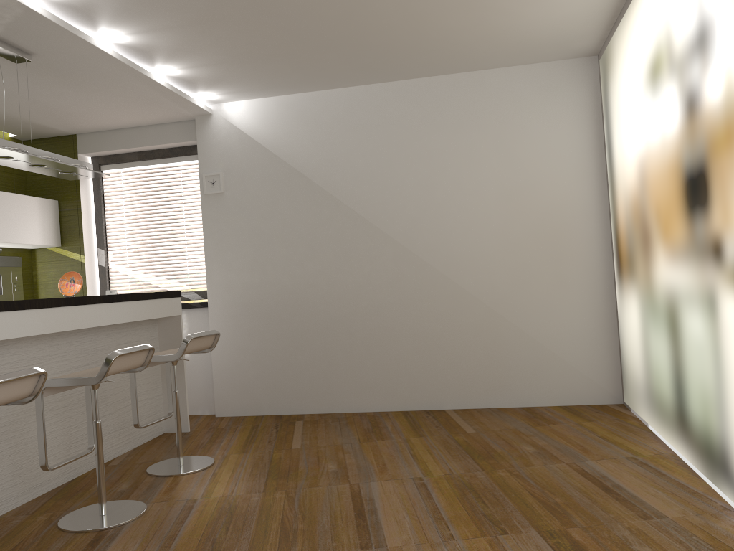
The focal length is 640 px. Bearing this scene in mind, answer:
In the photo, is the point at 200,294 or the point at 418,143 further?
the point at 200,294

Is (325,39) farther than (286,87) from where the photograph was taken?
No

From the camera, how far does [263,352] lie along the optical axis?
218 inches

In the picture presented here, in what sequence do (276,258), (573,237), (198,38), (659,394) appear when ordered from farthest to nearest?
(276,258), (573,237), (198,38), (659,394)

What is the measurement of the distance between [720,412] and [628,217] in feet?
5.84

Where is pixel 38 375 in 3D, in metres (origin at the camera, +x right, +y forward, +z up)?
(-1.33, 2.57, -0.40)

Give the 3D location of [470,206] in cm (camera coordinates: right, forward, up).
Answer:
(85, 521, 56)

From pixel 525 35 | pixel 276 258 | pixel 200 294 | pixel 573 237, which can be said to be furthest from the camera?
pixel 200 294

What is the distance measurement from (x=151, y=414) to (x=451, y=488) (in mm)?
2671

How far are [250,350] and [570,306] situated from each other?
272 cm

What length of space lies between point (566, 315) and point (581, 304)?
5.7 inches

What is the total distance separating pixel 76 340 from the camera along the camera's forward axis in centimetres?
410

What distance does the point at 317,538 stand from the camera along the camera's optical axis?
2.78 m

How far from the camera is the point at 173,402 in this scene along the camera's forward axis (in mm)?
4078

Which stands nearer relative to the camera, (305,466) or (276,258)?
(305,466)

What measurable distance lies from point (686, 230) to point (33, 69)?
4.12 meters

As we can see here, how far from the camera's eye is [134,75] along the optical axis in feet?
14.7

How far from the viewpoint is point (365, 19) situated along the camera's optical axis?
4.01m

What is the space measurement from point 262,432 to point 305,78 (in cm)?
280

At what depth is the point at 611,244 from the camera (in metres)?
5.01

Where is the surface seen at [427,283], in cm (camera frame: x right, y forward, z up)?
(50, 527, -6)

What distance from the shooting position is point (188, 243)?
5.97 metres

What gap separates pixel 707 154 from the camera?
2.74m
